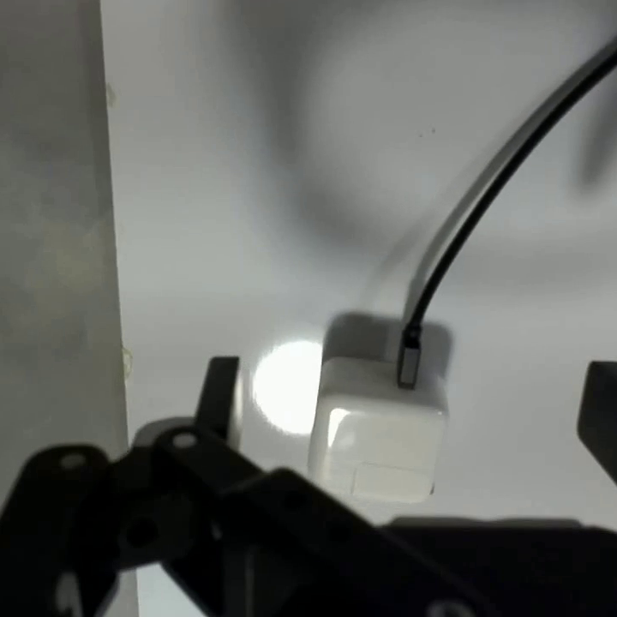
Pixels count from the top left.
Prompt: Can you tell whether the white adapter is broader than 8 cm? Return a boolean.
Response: False

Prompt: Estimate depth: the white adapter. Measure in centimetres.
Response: ~20.8 cm

